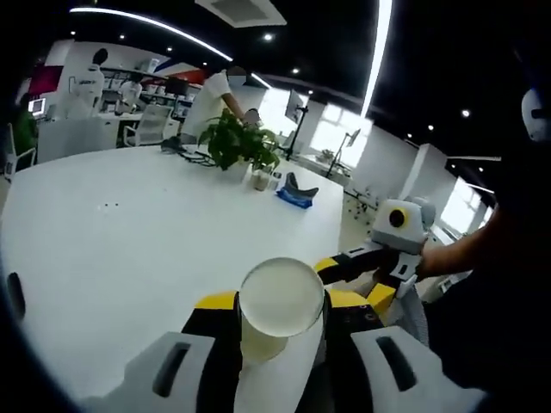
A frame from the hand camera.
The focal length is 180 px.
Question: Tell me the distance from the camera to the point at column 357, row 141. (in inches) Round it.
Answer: Roughly 200 in from the viewpoint.

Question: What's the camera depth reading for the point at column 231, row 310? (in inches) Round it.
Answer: Roughly 3 in.

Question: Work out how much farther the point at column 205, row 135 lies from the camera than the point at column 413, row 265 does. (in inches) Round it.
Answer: Something like 22 in.

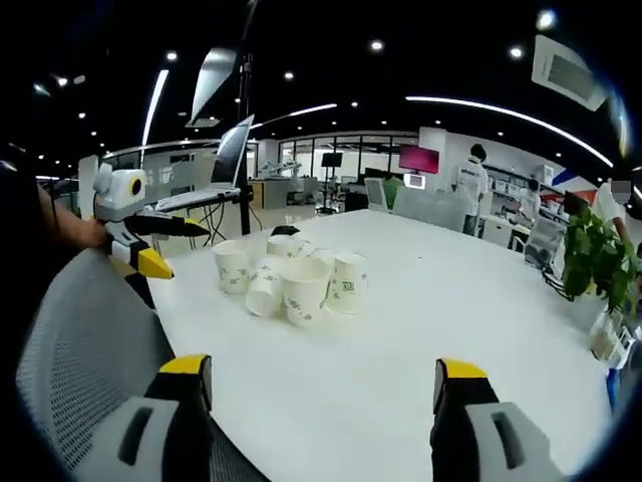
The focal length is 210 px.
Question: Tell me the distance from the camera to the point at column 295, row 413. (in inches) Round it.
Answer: Roughly 7 in from the viewpoint.

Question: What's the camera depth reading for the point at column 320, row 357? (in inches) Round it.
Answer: Roughly 10 in.

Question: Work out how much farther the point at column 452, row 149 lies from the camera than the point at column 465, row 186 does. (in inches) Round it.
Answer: Something like 81 in.

